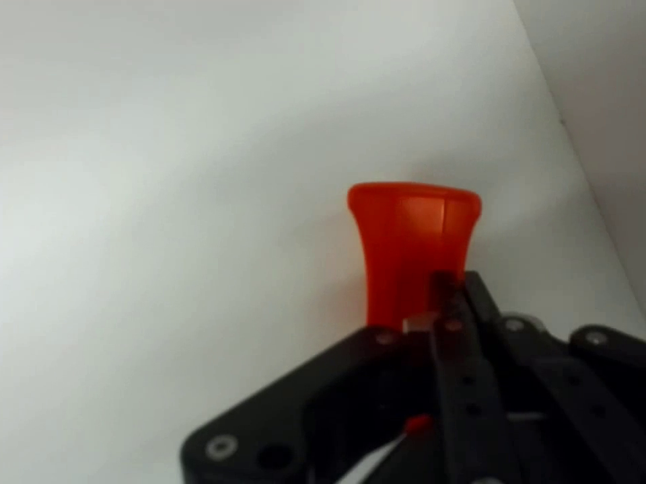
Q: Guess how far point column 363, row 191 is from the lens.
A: 6.5 in.
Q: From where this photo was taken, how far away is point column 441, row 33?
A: 7.7 in.
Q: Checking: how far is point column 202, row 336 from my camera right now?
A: 7.9 in.
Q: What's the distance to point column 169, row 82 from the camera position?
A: 7.3 in.
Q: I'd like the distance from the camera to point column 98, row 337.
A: 7.7 in.
